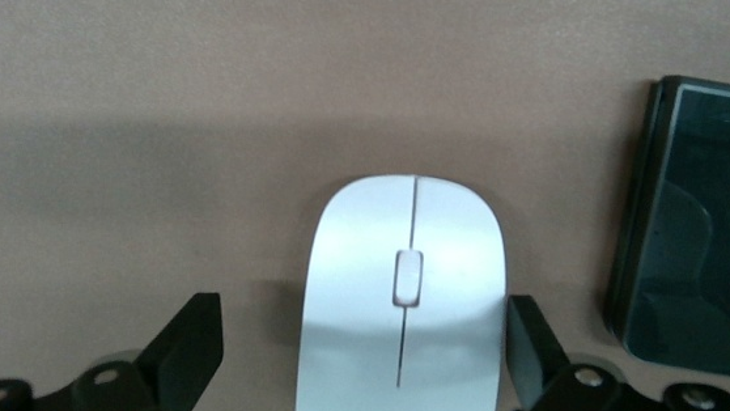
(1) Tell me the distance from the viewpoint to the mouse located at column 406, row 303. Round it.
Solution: 5 inches
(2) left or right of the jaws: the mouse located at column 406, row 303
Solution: right
